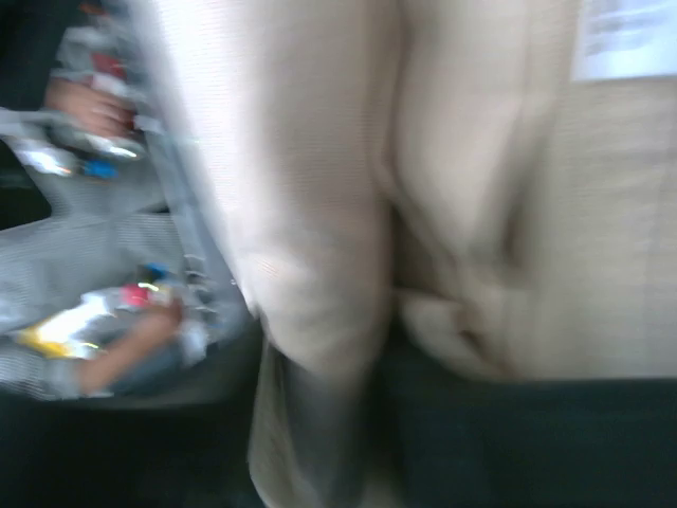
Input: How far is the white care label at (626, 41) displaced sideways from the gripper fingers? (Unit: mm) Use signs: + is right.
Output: 48
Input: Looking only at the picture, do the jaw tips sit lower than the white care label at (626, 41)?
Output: yes
